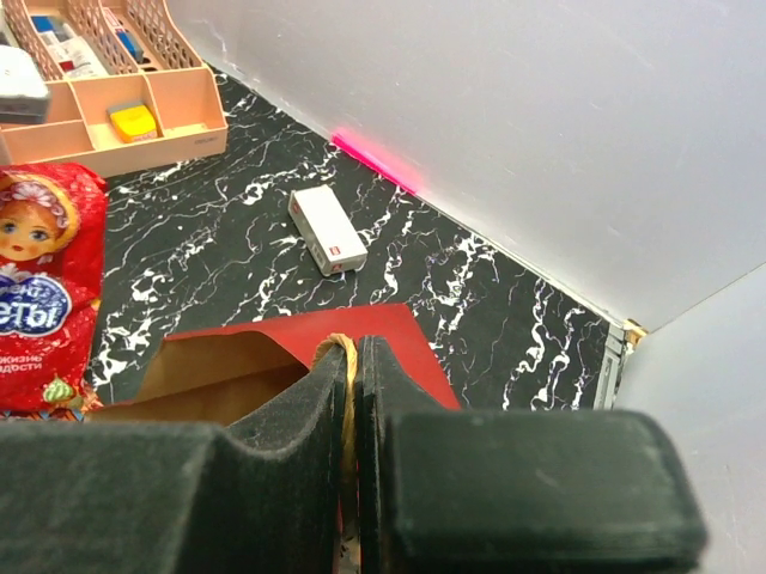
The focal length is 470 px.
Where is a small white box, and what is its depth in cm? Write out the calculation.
Pixel: (333, 242)
Edge pixels: (305, 190), (348, 269)
Apparent span = sqrt((348 - 305)^2 + (269 - 190)^2) = 90 px
True span: about 11.9 cm
Distance from the camera = focal length * true span / apparent span = 470 * 11.9 / 90 = 62.1 cm
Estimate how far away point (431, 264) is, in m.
0.660
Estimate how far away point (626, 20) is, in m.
0.509
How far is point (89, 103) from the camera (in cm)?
53.6
